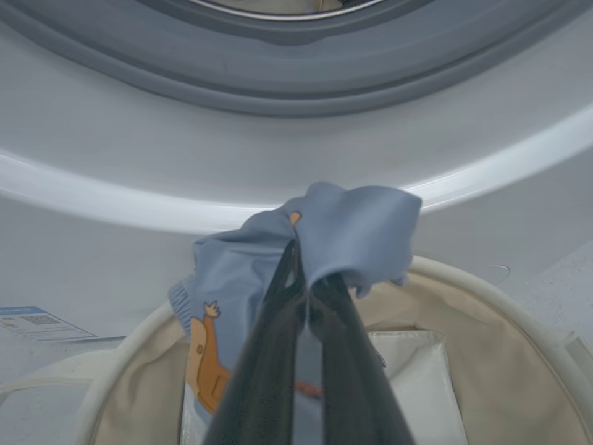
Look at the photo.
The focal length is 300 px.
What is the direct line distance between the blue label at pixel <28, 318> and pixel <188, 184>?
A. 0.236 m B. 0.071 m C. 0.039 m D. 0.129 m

A. 0.236 m

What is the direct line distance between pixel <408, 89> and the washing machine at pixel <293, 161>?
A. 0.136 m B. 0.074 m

B. 0.074 m

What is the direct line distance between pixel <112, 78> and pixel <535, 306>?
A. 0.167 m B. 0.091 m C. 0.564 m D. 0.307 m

C. 0.564 m

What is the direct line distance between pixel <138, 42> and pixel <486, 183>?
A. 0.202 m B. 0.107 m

A. 0.202 m

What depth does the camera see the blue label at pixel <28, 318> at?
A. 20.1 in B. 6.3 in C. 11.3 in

C. 11.3 in

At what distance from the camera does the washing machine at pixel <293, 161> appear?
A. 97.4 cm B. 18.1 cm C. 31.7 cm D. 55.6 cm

B. 18.1 cm

